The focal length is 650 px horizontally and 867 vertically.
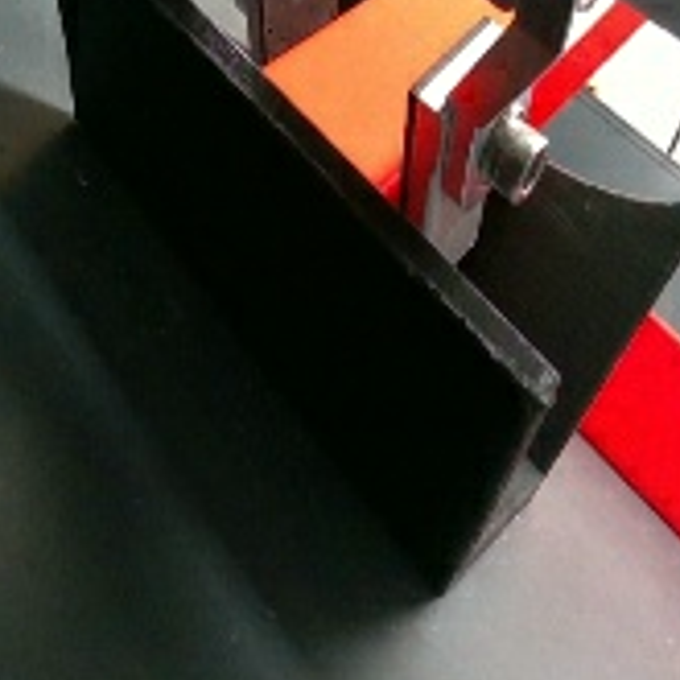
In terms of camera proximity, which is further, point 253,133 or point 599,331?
point 599,331

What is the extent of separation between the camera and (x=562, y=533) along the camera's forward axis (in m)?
0.179

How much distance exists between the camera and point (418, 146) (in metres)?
0.107

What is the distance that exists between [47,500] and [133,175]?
0.081 meters

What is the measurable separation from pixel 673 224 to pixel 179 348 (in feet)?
0.403

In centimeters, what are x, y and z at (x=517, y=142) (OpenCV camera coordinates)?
(2.9, -2.5, 10.6)

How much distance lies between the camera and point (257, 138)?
0.333ft

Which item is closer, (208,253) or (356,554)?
(356,554)

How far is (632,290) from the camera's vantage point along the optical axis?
0.164 meters

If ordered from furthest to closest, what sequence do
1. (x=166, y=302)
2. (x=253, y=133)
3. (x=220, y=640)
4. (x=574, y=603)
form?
1. (x=574, y=603)
2. (x=166, y=302)
3. (x=253, y=133)
4. (x=220, y=640)

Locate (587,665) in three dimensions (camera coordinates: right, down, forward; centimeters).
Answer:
(5.0, 4.9, 13.1)

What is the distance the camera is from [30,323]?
3.59 inches

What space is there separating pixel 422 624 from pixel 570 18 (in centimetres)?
7.4

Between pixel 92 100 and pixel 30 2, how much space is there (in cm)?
8.9

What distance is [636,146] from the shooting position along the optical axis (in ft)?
1.870

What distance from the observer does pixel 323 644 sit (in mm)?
85

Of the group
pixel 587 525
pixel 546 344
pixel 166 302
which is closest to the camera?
pixel 166 302

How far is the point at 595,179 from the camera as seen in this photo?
57.8 cm

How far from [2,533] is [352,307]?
5.3cm

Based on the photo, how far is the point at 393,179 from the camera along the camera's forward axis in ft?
0.399

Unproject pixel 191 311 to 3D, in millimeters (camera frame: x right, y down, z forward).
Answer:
(-29, -4, 126)

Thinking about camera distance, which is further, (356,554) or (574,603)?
(574,603)

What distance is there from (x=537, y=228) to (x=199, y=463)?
115 mm
